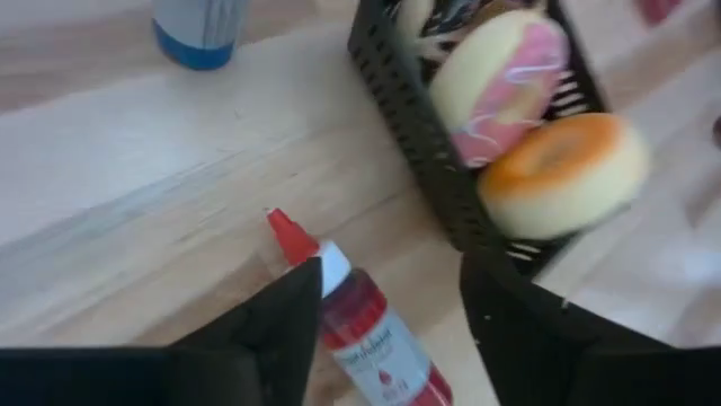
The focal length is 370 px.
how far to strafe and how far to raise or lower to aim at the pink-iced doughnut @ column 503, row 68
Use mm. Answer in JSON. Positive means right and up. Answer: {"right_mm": 47, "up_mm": 58}
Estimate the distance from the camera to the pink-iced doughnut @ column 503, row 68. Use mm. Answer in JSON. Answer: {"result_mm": 150}
